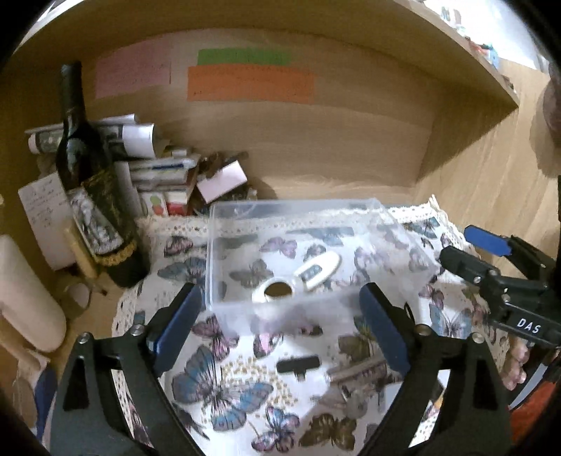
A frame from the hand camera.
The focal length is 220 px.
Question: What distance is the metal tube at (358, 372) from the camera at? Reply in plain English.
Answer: The depth is 18.0 centimeters.

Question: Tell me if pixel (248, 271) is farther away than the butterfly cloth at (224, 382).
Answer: yes

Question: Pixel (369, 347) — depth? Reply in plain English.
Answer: The camera is 20.3 centimeters from pixel (369, 347).

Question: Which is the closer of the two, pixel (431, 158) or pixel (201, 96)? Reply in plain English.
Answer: Going with pixel (201, 96).

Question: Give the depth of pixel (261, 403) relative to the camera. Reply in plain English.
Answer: Estimated at 15.1 centimeters.

